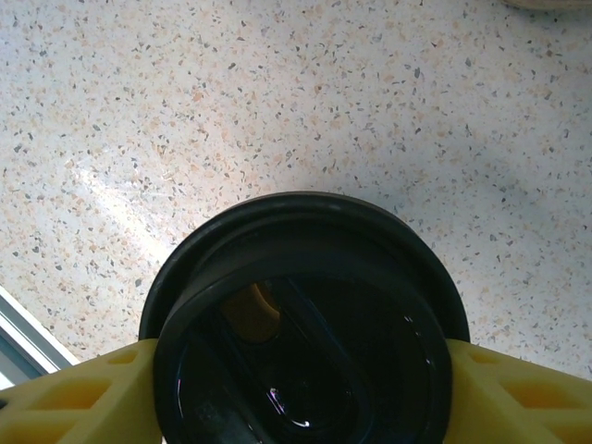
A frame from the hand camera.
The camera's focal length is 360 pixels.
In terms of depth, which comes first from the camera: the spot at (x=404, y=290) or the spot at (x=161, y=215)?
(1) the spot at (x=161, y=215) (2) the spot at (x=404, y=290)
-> 2
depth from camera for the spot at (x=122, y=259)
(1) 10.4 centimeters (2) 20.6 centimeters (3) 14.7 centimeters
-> 2
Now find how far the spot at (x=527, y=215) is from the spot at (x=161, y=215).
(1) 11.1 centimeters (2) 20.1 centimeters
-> 2
